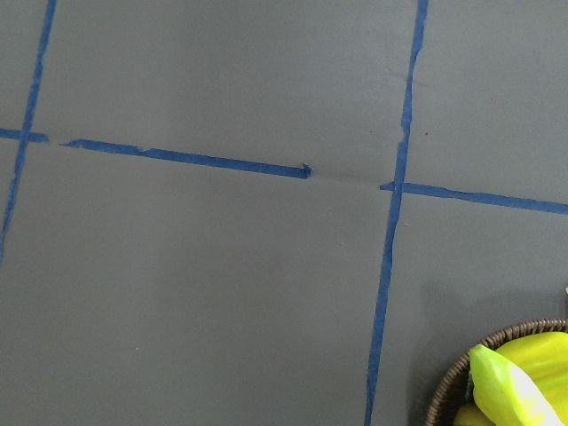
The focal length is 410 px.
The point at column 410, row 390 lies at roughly 39.1 cm from the camera.
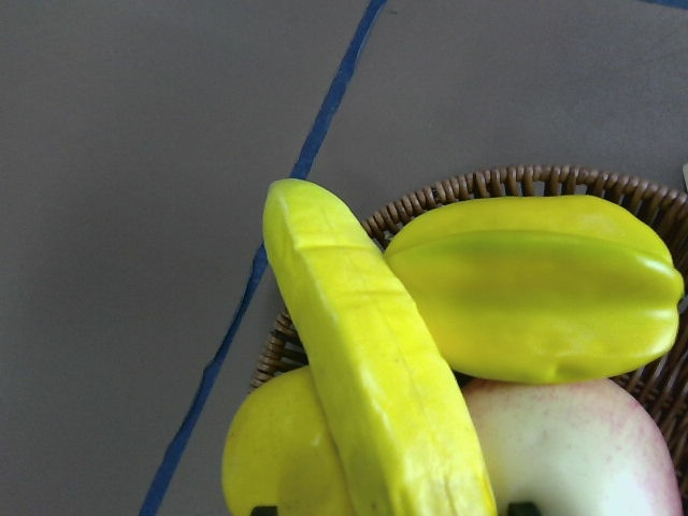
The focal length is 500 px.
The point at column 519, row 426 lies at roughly 15.1 cm from the camera.
